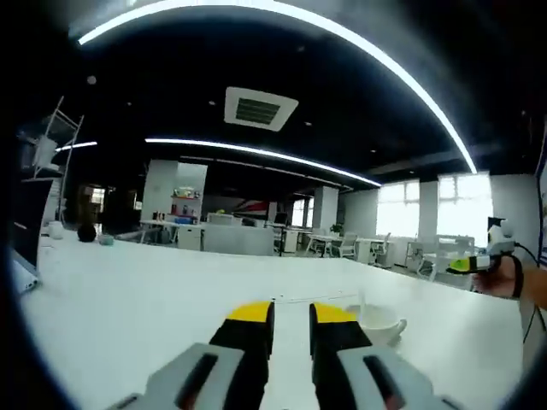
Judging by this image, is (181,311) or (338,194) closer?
(181,311)

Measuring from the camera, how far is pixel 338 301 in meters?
0.47

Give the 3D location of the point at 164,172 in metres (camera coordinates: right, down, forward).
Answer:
(-3.677, -1.468, 4.455)

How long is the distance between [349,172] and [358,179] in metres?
0.65

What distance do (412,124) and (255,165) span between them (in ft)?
13.68

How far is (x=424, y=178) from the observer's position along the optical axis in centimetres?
396.7

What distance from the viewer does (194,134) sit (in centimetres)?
316.6

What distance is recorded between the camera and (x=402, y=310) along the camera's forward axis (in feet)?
1.25

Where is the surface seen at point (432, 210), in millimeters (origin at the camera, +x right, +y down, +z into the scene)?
(4035, -271, 3737)

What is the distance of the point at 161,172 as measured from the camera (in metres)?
4.42

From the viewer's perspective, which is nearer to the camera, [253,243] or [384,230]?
[253,243]

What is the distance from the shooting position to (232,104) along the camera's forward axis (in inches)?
82.65

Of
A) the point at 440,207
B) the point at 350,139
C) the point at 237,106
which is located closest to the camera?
the point at 237,106

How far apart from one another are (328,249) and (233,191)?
3102 millimetres

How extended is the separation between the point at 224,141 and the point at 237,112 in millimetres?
1408

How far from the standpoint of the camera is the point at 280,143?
3.62 meters

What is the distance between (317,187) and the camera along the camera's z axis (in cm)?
587.4

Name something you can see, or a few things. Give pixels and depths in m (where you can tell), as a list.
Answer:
- spoon [361,298]
- white table [128,299]
- white saucer [377,325]: 0.211 m
